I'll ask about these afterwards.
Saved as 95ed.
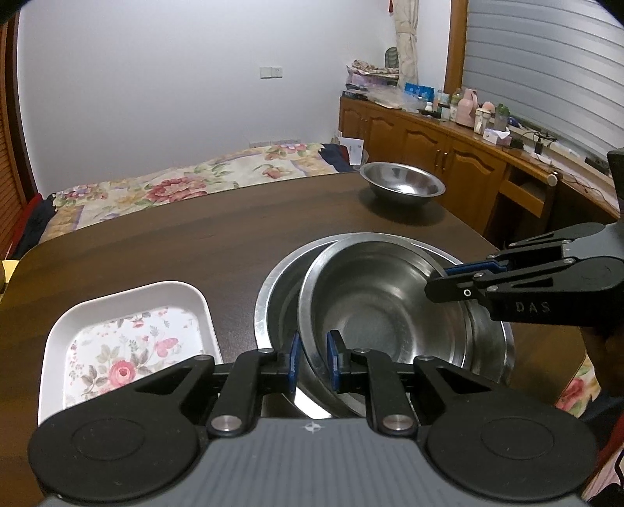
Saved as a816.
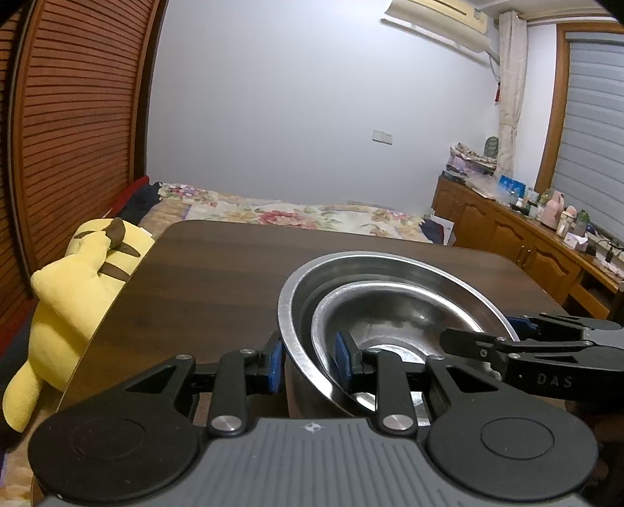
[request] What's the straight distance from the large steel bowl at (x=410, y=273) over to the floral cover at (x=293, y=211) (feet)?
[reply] 3.9
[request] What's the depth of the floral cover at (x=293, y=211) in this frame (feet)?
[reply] 4.5
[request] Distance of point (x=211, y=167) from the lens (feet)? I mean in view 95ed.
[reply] 4.1
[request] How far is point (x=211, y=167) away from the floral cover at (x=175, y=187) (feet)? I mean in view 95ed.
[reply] 0.8
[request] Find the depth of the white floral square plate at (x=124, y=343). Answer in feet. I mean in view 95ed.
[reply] 0.6
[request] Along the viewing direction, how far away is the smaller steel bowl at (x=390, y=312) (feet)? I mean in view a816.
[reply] 0.7
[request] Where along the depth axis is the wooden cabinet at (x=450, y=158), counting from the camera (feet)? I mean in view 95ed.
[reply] 4.2
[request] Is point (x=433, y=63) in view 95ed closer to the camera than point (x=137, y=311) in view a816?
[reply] No
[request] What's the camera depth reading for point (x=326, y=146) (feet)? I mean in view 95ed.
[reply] 4.7
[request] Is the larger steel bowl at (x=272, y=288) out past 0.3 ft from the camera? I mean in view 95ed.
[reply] Yes
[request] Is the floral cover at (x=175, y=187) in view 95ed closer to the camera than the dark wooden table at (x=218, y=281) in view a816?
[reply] No
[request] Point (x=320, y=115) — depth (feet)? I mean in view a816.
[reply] 6.2
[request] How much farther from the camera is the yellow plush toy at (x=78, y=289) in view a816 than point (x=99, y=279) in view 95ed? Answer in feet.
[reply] 0.2
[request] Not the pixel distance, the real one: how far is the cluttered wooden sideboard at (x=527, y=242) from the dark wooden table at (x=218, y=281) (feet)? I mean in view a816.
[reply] 5.3
